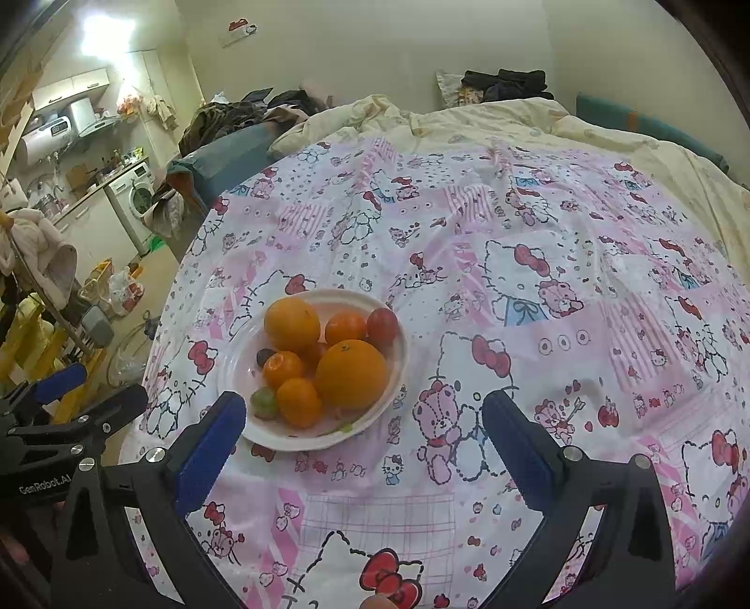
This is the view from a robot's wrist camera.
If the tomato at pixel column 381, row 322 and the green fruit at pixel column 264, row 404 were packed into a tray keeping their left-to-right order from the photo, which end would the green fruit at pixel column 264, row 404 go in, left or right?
left
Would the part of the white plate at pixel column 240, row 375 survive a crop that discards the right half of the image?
yes
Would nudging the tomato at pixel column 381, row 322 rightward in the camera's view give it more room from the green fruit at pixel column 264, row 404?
yes
